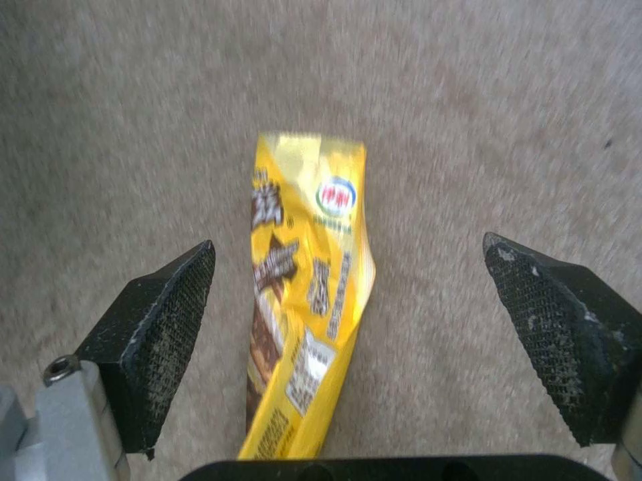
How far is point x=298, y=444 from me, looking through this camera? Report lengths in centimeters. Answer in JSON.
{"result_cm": 16.5}
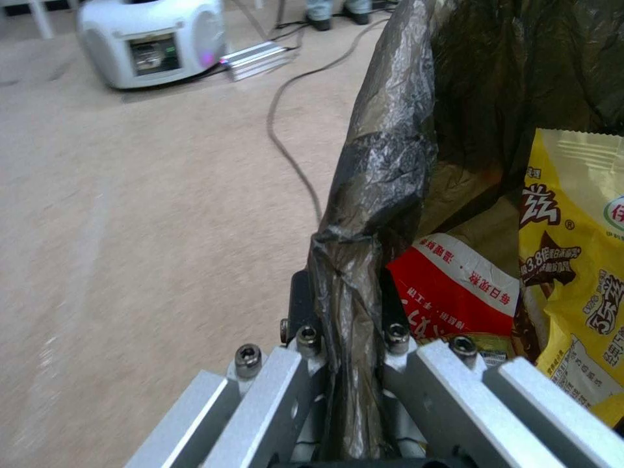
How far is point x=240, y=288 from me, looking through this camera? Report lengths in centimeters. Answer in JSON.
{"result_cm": 60.9}
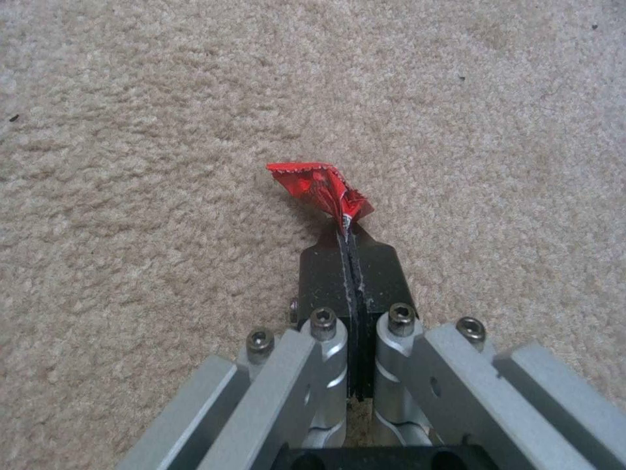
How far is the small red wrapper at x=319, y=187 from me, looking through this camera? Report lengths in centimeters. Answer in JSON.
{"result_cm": 14.9}
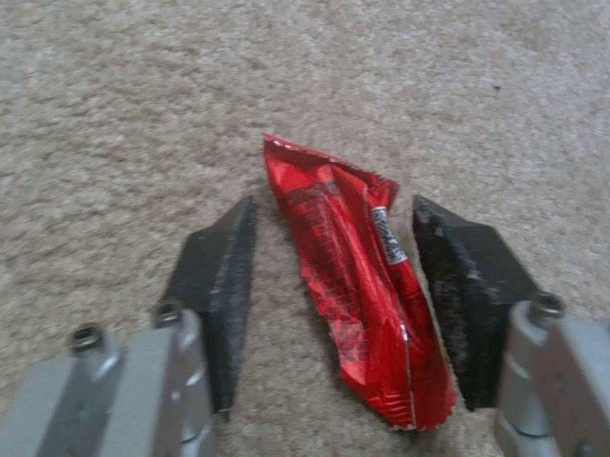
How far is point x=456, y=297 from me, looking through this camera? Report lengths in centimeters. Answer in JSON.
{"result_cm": 10.5}
